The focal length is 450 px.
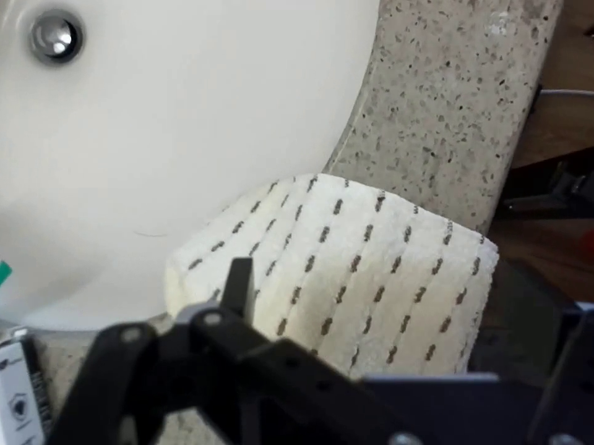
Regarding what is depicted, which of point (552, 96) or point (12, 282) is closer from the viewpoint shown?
point (12, 282)

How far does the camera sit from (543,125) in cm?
113.8

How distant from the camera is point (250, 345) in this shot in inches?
3.93

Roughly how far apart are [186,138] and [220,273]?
90 millimetres

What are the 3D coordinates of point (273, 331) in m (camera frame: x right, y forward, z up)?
(-0.013, 0.246, -0.059)

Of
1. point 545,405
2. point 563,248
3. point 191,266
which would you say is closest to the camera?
point 545,405

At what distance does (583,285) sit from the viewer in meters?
1.109

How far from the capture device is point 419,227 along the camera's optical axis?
10.04 inches

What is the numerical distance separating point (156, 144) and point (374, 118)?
13.6cm

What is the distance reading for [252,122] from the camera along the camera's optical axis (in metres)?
0.283

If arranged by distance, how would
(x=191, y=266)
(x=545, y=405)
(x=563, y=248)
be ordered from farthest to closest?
(x=563, y=248), (x=191, y=266), (x=545, y=405)

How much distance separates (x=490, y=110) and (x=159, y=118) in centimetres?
20.1

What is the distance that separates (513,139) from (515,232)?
3.042ft

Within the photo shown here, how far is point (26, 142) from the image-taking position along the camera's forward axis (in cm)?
29.1

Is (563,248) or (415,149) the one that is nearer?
(415,149)

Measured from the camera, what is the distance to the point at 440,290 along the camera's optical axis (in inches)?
9.99

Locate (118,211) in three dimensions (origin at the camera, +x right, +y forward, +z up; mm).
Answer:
(-112, 283, 7)

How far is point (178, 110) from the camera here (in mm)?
286

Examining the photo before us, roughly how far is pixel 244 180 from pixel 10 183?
0.495ft

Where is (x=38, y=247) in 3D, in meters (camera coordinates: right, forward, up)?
(-0.163, 0.284, -0.016)

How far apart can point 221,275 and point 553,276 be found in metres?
1.082

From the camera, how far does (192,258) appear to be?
27.1 centimetres
